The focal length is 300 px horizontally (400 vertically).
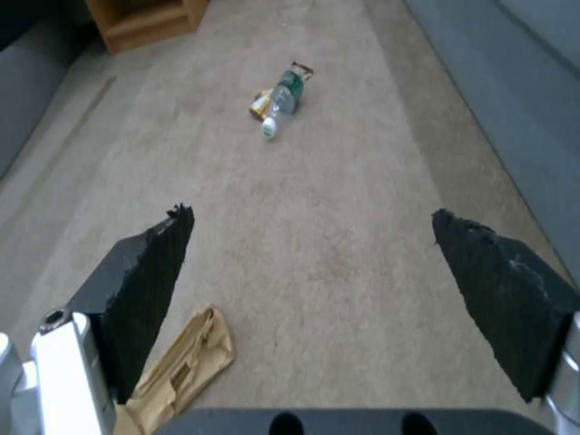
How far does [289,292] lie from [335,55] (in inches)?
24.05

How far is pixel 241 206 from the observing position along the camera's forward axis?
0.584 meters

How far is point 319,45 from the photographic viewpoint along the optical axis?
91.3 centimetres

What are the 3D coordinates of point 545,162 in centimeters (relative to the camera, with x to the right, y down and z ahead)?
(34.7, -5.7, 40.1)

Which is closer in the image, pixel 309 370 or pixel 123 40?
pixel 309 370

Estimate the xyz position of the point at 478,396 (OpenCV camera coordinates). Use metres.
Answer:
(0.214, 0.153, 0.334)

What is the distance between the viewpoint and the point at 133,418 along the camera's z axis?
352 millimetres

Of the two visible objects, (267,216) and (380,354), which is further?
(267,216)

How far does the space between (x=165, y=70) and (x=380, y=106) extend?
30.88 inches

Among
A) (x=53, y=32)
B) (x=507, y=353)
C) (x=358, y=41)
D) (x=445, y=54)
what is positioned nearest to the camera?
(x=507, y=353)

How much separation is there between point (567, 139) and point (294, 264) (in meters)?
0.378

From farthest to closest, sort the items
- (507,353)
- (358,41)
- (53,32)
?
(53,32) > (358,41) > (507,353)

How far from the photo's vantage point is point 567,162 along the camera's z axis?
0.363m

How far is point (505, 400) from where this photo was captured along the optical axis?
1.076 ft

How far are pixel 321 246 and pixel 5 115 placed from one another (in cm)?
103.3

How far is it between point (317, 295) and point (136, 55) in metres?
1.178

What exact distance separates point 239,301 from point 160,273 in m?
0.390

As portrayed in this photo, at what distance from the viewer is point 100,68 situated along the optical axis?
1206mm

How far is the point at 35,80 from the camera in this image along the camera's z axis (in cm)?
103.7

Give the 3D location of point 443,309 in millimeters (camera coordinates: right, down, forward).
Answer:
(206, 92, 396)

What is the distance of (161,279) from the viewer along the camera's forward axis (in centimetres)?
8.8

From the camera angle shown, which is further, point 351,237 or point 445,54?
point 445,54

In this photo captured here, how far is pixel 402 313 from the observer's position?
0.404m
